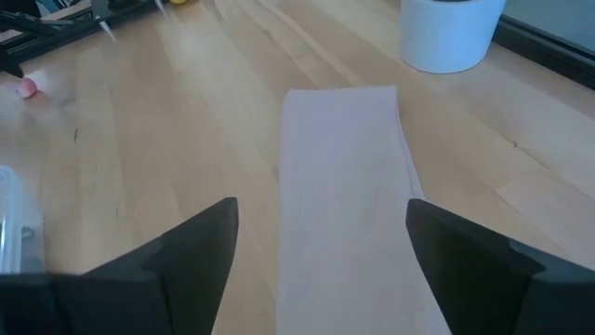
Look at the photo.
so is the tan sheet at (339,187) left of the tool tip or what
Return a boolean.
false
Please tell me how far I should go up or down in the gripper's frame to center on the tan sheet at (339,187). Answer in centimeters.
down: 5 centimeters
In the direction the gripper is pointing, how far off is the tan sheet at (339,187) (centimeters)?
13 centimeters
